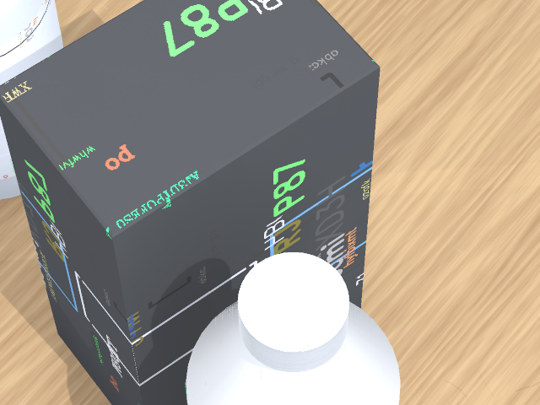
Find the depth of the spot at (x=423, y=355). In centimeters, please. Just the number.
64.8

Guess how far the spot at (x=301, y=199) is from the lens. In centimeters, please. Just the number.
54.6

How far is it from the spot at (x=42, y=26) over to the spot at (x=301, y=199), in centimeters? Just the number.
13.1

